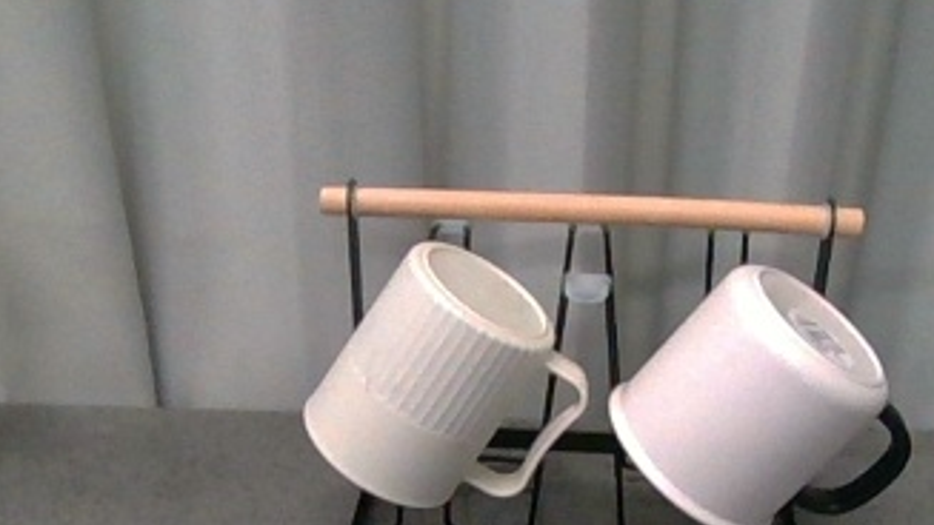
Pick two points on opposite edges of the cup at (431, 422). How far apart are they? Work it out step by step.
Actual size ≈ 11.5 cm
Opposite edges: (380, 498), (524, 289)
Size in the image = √((524 - 380)² + (498 - 289)²) = 254 px
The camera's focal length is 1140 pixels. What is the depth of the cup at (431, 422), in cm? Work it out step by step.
Depth = focal length × actual size / size in the image = 1140 × 11.5 / 254 = 51.6 cm
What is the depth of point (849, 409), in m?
0.462
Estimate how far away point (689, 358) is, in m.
0.481
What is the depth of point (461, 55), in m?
0.622
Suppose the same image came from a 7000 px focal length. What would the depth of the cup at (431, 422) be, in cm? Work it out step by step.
Depth = focal length × actual size / size in the image = 7000 × 11.5 / 254 = 316.9 cm
